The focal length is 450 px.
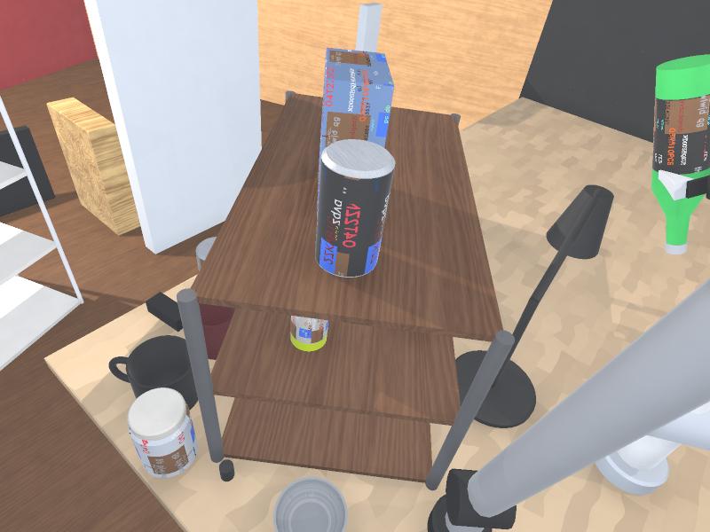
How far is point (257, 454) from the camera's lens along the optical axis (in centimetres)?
62.2

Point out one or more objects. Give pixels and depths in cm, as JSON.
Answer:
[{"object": "bottle", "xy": [681, 138], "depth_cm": 65.2}, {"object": "cap", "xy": [226, 470], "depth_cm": 58.6}, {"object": "box", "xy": [165, 310], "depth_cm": 77.2}, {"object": "can", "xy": [352, 206], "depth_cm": 39.8}]

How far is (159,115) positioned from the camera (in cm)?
162.0

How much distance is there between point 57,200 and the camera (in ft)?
6.960

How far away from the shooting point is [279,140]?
0.667m

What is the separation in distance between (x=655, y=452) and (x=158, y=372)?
0.718 m

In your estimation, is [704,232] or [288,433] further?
[704,232]

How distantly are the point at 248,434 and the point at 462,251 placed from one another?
395mm

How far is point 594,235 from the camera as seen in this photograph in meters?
0.647

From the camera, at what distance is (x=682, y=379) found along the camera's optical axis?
0.733ft

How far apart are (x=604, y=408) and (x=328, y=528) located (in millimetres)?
421

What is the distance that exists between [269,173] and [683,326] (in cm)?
48.8

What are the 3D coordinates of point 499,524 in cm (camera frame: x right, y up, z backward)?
(15.5, -27.9, -49.1)

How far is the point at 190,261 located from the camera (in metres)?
1.912

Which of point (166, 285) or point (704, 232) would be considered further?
point (166, 285)

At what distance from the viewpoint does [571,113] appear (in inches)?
69.29

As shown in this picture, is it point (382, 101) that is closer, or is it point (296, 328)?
point (382, 101)

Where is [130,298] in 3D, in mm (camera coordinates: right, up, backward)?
(-848, -123, -1722)
